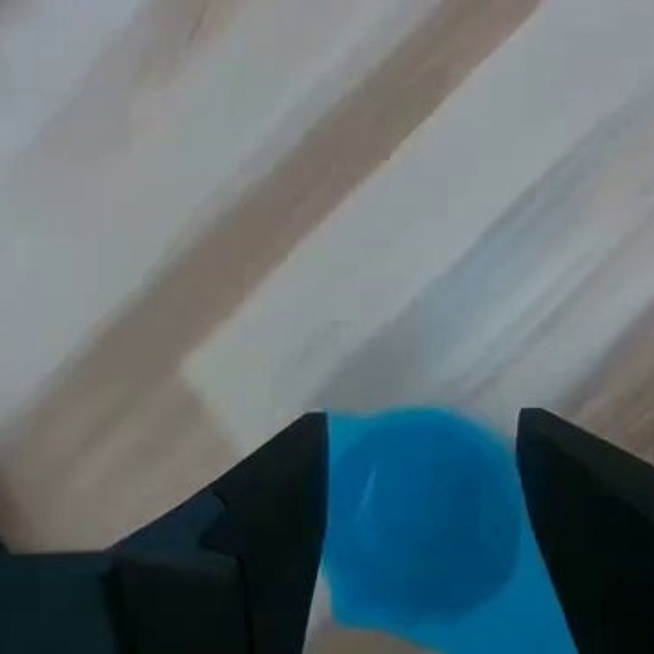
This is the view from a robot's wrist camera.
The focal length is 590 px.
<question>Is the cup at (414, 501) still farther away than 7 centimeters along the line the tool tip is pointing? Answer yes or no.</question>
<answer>Yes.</answer>
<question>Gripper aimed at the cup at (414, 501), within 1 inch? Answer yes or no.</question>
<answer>No.</answer>
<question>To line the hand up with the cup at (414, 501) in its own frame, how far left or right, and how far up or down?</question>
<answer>Right 0.8 centimeters, down 8.3 centimeters.</answer>
